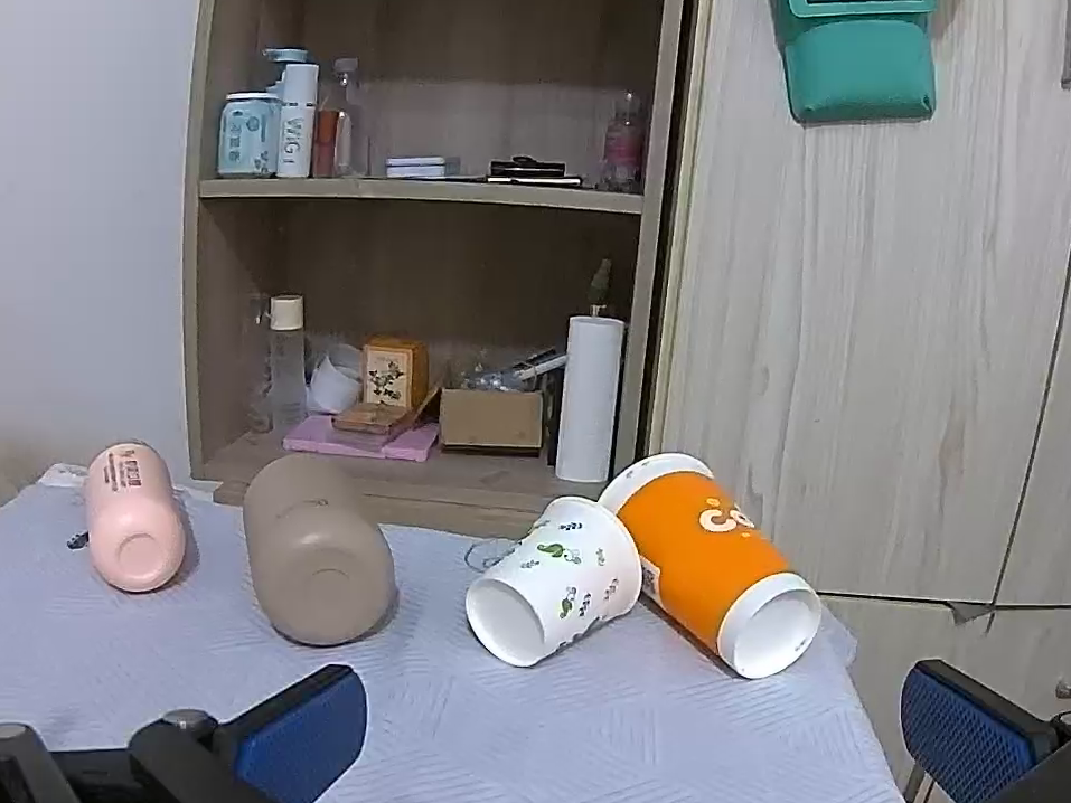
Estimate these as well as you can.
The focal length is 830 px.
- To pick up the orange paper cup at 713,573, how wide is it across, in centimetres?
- Approximately 6.8 centimetres.
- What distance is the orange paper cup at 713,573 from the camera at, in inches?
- Looks like 17.4 inches.
